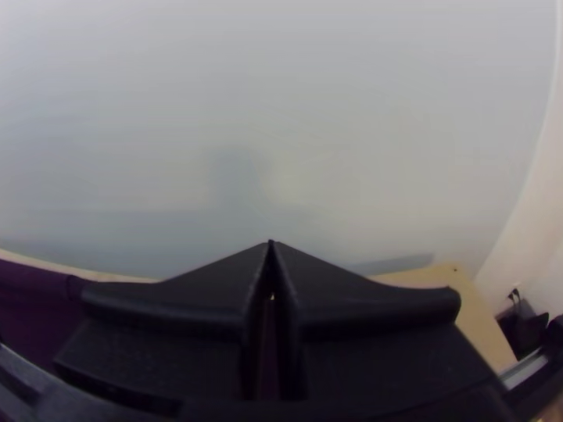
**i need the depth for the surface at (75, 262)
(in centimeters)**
The surface at (75, 262) sits about 38.1 centimeters away.

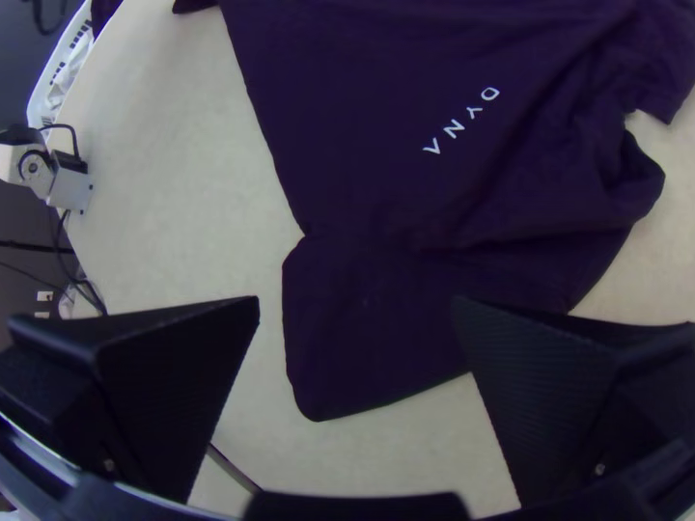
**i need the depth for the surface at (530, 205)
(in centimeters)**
The surface at (530, 205) sits about 16.7 centimeters away.

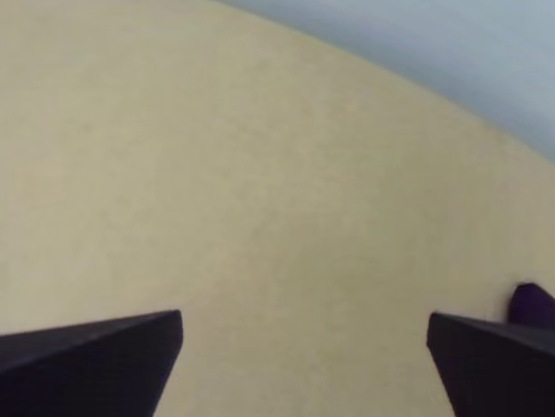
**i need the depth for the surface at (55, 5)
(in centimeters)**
The surface at (55, 5) sits about 34.9 centimeters away.

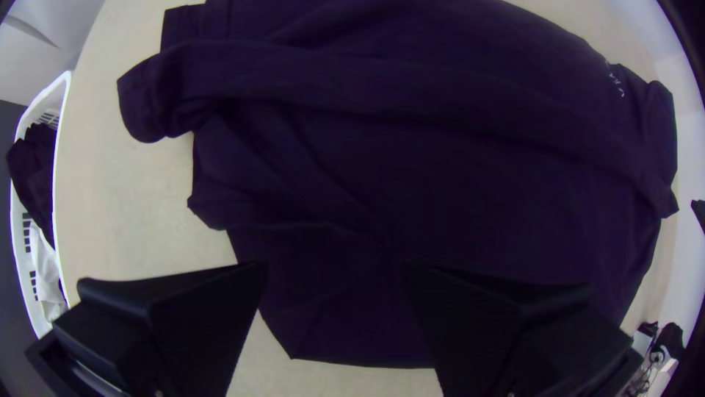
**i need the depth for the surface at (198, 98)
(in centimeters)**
The surface at (198, 98) sits about 11.8 centimeters away.

